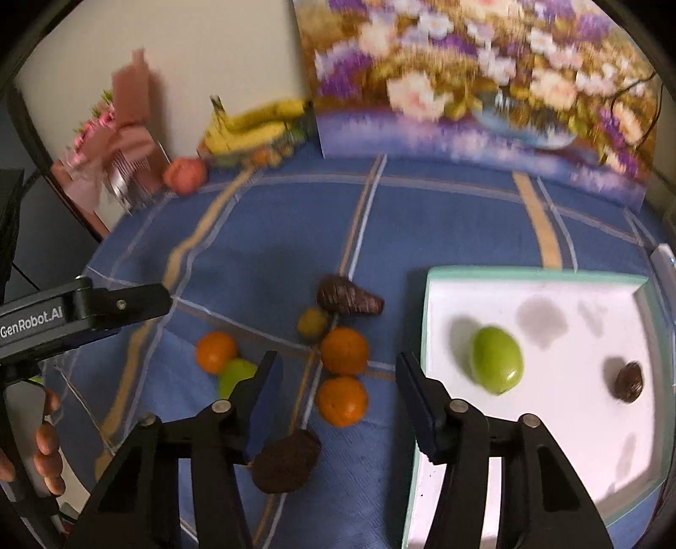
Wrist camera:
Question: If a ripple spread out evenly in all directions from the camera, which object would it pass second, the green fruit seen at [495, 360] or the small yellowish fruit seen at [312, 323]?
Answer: the small yellowish fruit

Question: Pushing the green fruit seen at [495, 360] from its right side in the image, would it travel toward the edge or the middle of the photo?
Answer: the middle

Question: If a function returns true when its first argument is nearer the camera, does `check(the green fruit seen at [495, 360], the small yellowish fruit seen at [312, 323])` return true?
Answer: yes

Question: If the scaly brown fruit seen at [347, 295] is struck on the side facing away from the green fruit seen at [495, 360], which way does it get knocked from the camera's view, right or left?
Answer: right

